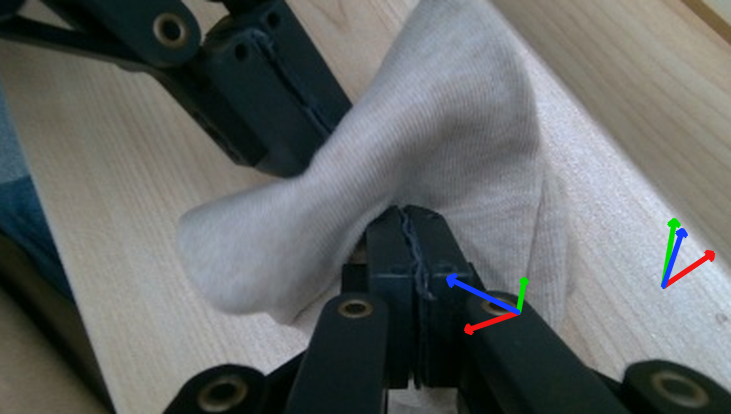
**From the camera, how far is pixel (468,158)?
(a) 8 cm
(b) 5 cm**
a

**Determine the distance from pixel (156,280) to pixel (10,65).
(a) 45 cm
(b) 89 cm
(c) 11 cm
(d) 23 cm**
c

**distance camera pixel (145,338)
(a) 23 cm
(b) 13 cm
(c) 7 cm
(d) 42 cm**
b

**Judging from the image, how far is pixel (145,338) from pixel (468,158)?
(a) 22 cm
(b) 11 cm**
b

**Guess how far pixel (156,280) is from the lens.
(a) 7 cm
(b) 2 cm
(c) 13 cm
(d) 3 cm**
c

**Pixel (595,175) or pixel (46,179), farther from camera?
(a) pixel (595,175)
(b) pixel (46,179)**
b

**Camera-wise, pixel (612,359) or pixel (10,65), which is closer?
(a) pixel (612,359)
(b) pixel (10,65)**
a

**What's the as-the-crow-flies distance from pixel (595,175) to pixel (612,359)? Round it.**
5 cm

